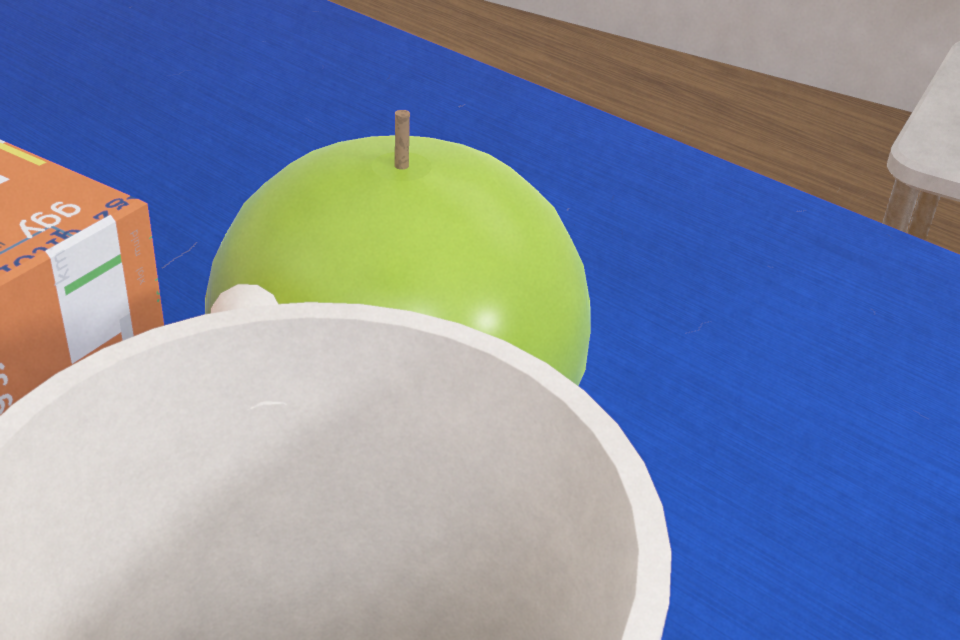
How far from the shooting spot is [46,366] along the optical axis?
0.16 m

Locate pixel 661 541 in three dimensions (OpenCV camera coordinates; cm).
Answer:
(1.7, 2.1, 11.0)

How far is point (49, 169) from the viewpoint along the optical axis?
171 mm

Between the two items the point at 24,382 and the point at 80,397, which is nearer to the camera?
the point at 80,397

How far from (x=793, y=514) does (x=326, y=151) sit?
0.12 meters

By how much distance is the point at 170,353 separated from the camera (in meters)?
0.13

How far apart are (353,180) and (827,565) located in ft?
0.38

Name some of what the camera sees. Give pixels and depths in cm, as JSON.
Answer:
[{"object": "mug", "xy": [323, 488], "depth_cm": 15.2}]

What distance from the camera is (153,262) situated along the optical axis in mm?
172

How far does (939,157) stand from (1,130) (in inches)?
44.19

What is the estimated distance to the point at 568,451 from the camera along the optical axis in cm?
12.8

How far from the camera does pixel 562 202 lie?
1.072ft

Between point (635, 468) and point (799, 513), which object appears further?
point (799, 513)

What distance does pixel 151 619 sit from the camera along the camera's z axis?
0.15 meters

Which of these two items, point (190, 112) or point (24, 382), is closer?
point (24, 382)

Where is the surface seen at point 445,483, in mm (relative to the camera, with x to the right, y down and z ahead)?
(-4, 21, 147)

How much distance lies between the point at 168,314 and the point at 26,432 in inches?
6.28

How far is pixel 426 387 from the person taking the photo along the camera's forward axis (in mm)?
139
